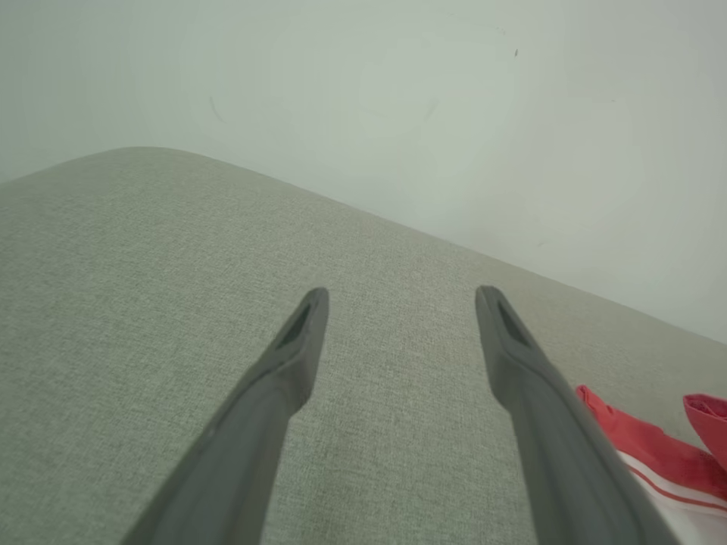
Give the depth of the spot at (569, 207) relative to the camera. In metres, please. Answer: 0.576m
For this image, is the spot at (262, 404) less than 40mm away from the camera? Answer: no
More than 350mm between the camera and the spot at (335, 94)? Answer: yes
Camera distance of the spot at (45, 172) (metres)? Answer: 0.348m
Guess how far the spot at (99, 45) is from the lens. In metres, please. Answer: 0.551m
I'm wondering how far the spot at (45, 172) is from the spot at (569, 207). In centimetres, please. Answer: 67.5cm
